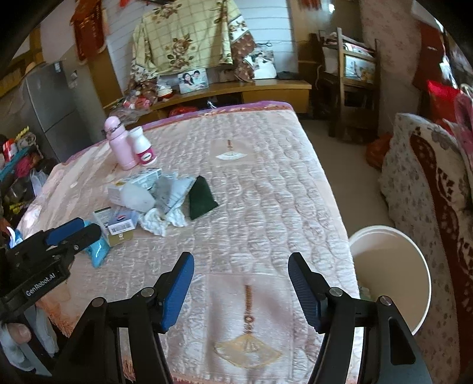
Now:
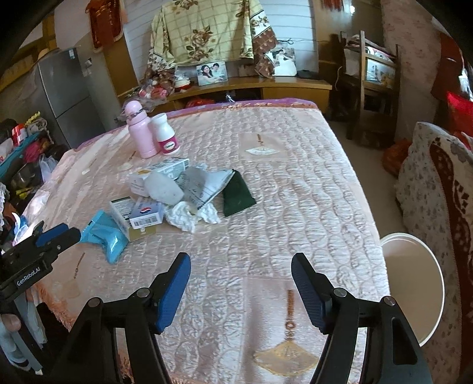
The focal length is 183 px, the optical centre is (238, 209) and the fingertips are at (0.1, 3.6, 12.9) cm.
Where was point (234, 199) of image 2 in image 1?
[197, 204]
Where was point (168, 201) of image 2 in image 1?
[140, 209]
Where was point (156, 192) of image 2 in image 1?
[130, 201]
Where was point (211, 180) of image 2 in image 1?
[176, 187]
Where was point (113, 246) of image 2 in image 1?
[97, 252]
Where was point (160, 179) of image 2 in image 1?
[133, 189]
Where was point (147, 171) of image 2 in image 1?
[123, 183]
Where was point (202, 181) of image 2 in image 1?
[169, 189]
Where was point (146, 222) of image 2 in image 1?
[121, 228]
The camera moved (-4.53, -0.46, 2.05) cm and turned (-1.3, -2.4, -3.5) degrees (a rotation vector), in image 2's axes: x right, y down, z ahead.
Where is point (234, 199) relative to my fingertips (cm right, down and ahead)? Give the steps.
Same point in image 1: (197, 204)
Lens distortion: small
With the camera's turn undone = (197, 204) rotated by (1.3, 2.4, 3.5) degrees = (205, 198)
Disparity in x = 205 - 234 = -29 px
Pixels from centre = 205 - 238 = -33 px
Depth = (focal length * move right - pixels from centre * move ahead) / disparity = (183 * (-4.53) - (-33) * 2.05) / (-29) = (-828.99 - (-67.65)) / (-29) = -761.34 / (-29) = 26.3 cm
Right of the camera = (x - centre x) * depth / focal length = (234 - 238) * 26.3 / 183 = -0.6 cm
Down from the camera = (y - centre y) * depth / focal length = (199 - 209) * 26.3 / 183 = -1.4 cm
From the fingertips = (right, down, depth) - fingertips = (-0.6, -1.4, 26.3) - (0.1, 3.6, 12.9) = (-0.7, -5.0, 13.4) cm
Between the fingers? no
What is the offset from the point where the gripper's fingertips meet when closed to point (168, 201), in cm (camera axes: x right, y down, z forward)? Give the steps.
Same point in image 1: (140, 209)
Lens distortion: too large to triangulate
Depth by eye: about 26.5 cm
Right of the camera: about -10.7 cm
Down from the camera: about -1.2 cm
From the fingertips = (right, down, depth) - fingertips = (-10.7, -1.2, 26.5) - (0.1, 3.6, 12.9) = (-10.8, -4.8, 13.6) cm
Between the fingers? no
